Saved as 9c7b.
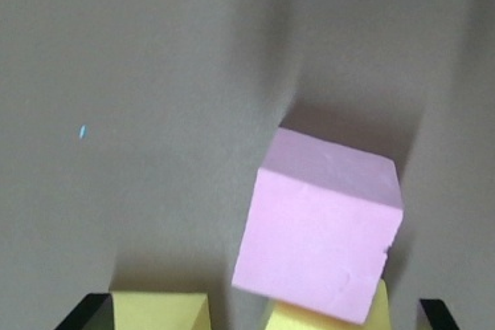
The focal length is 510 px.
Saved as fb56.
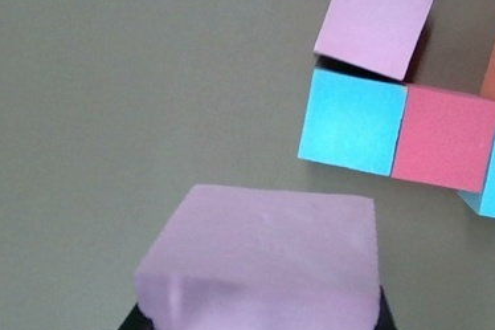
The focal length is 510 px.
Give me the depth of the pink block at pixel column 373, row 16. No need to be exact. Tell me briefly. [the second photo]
Roughly 12 in.

